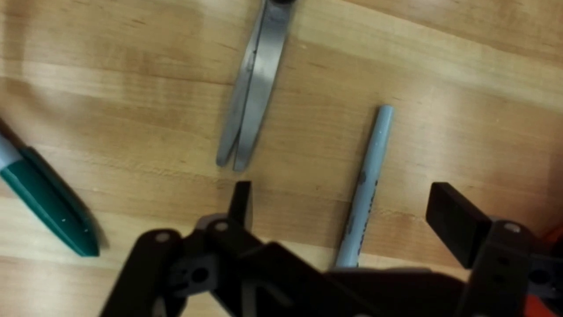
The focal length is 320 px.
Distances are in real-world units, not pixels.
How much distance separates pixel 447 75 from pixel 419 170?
5.8cm

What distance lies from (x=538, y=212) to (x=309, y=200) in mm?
152

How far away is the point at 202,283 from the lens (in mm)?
113

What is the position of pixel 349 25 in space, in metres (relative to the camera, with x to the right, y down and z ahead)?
(0.037, -0.073, 0.176)

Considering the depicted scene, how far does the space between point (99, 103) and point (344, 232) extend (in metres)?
0.142

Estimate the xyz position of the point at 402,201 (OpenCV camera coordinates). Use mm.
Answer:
(70, 25, 188)

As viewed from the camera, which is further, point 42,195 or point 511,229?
point 42,195

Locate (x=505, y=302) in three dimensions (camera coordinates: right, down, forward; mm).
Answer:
(51, 33, 73)

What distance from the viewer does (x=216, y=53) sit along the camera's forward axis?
163mm

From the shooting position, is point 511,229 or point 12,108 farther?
point 12,108

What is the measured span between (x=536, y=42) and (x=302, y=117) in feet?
0.511

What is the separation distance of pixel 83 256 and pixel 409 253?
0.172 m

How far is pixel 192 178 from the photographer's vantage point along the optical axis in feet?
0.539

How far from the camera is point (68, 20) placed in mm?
149

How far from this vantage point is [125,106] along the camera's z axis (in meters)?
0.156

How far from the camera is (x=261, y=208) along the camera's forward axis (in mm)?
172

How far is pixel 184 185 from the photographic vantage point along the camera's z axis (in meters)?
0.164

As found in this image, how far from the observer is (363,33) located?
17.7 centimetres

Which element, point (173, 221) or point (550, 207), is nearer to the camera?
point (173, 221)

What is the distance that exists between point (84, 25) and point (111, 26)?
12mm

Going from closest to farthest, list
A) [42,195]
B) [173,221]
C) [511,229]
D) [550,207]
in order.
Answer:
1. [511,229]
2. [42,195]
3. [173,221]
4. [550,207]

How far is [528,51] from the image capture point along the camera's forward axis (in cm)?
19.8

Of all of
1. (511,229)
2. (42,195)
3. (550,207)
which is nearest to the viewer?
(511,229)
